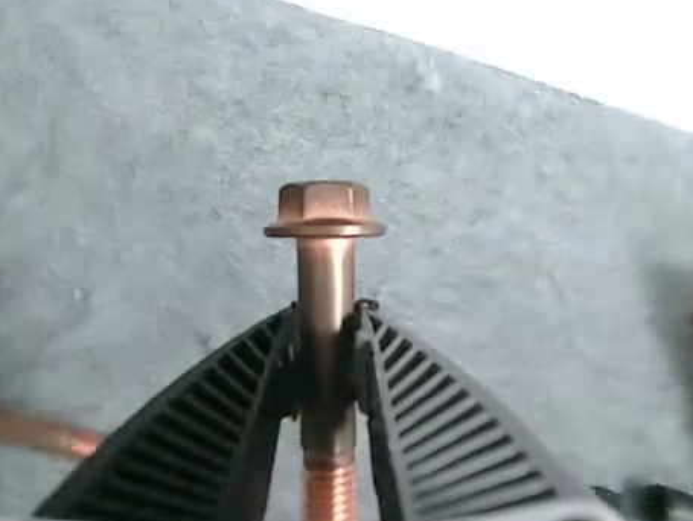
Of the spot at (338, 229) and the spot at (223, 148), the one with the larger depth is the spot at (223, 148).
